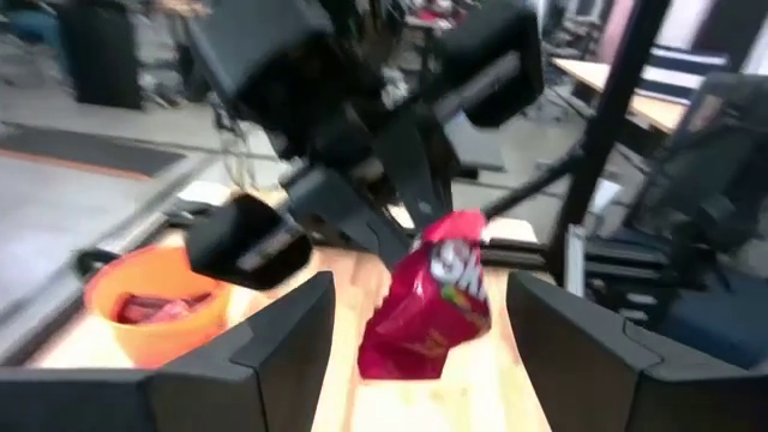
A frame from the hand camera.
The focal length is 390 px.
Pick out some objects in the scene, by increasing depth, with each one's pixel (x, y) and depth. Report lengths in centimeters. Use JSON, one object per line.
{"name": "wooden desk", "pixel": [484, 385], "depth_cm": 49.9}
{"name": "orange bucket", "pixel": [166, 271], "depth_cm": 51.3}
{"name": "black office chair", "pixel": [676, 240], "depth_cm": 71.9}
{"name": "wooden desk", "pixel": [665, 115], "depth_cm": 186.3}

